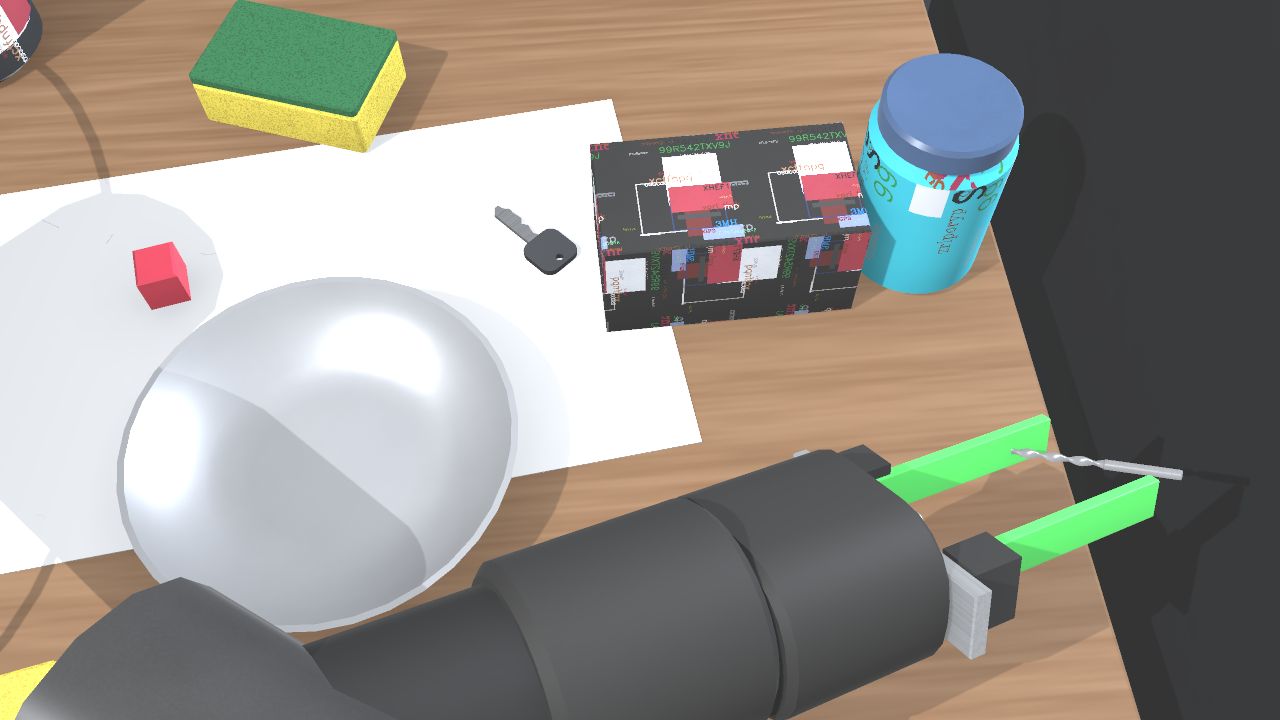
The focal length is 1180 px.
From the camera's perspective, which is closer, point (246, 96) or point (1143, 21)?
point (1143, 21)

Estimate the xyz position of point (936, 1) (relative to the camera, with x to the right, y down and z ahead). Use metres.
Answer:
(0.204, -0.247, 0.811)

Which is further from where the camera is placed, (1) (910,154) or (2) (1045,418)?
(1) (910,154)

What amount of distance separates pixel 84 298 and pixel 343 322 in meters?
0.141

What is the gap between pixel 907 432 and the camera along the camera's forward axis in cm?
55.2

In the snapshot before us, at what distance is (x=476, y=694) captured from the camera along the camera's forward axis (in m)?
0.276

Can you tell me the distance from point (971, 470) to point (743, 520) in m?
0.108

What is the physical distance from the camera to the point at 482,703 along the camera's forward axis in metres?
0.276

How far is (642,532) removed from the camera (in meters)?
0.309

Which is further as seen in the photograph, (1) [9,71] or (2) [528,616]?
(1) [9,71]

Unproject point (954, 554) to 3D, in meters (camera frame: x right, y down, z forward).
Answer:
(0.088, 0.055, 0.331)

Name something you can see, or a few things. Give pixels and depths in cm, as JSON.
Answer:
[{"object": "block", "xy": [161, 275], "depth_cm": 57.0}, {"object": "key", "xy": [540, 244], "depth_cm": 60.4}]

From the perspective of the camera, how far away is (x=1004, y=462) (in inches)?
15.74

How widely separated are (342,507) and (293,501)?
2.3cm

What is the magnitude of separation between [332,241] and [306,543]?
0.554 feet

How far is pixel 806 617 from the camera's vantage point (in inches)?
11.89

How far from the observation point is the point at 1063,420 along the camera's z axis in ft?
2.119

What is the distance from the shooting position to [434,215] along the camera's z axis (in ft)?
2.028
